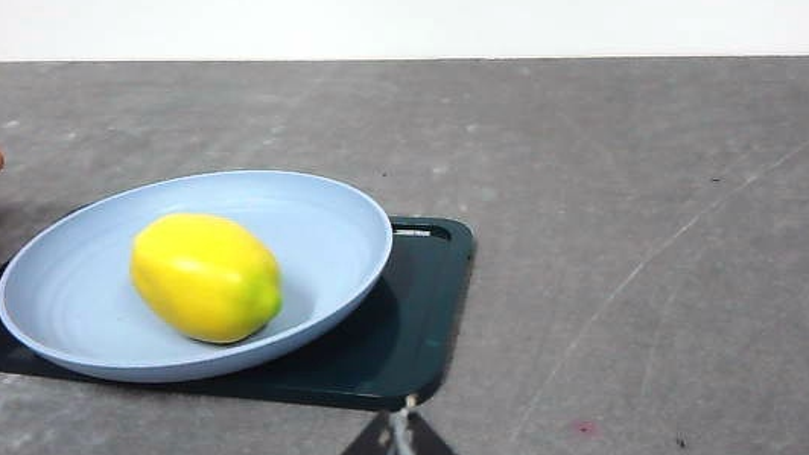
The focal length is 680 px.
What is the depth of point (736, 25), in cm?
66.7
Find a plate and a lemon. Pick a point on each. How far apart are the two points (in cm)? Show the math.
Plate: pixel (69, 302), depth ≈ 36.5 cm
Lemon: pixel (204, 271), depth ≈ 30.7 cm
Difference across the image ≈ 8.8 cm
Depth difference = 36.5 − 30.7 = 5.8 cm
Total distance = √(difference across the image² + depth difference²) = √(8.8² + 5.8²) = 10.5 cm
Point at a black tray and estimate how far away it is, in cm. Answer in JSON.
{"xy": [387, 355], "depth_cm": 32.3}
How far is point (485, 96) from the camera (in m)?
0.629
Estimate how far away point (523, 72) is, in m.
0.678
